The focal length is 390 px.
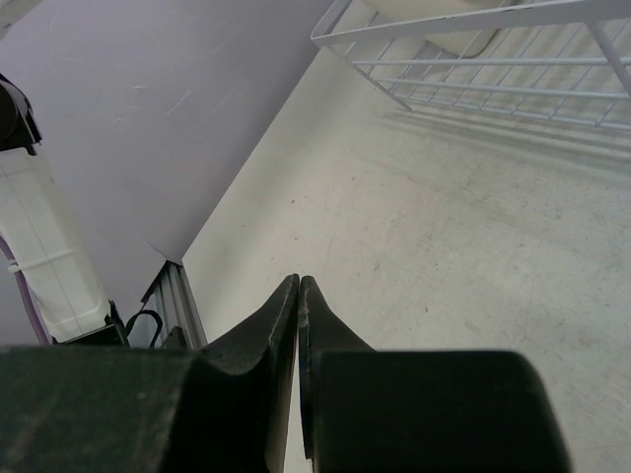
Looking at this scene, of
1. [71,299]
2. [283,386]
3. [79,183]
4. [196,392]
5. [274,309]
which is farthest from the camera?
[79,183]

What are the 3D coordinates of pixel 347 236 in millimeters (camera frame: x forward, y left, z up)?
(376, -31, 6)

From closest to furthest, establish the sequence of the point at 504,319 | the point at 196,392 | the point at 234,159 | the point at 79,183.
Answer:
the point at 196,392 → the point at 504,319 → the point at 79,183 → the point at 234,159

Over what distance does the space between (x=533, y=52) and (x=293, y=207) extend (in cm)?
29.3

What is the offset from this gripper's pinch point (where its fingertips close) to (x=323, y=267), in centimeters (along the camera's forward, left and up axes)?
(23.2, -1.4, -0.8)

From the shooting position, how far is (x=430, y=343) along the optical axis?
0.255 metres

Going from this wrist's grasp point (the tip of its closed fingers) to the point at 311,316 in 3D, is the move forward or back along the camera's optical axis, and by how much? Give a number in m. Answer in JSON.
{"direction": "back", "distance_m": 0.049}

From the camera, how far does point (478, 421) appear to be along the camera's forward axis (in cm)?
3.1

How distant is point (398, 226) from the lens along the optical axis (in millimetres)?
329

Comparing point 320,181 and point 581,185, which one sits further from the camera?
point 320,181

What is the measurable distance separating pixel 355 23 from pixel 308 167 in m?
0.288

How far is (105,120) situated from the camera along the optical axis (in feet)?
2.049

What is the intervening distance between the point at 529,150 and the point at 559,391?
16.0cm

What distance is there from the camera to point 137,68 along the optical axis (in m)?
0.618

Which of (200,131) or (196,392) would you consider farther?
(200,131)

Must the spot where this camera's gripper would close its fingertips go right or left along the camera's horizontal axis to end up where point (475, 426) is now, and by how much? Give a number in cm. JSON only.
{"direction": "right", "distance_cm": 1.9}

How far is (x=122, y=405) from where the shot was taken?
0.103 feet

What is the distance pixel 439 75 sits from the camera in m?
0.384

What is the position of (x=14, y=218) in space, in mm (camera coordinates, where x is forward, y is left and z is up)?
(358, 283, 23)

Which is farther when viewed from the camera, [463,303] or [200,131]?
[200,131]

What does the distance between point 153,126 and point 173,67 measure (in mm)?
103

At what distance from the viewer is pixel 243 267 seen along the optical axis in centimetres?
51.4

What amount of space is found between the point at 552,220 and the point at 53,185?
43.5cm

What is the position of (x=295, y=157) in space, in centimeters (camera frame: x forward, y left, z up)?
(55.7, 3.0, 12.3)

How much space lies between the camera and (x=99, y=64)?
0.595 metres

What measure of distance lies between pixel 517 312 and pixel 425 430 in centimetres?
22.0

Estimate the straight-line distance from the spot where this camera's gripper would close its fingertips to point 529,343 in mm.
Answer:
142
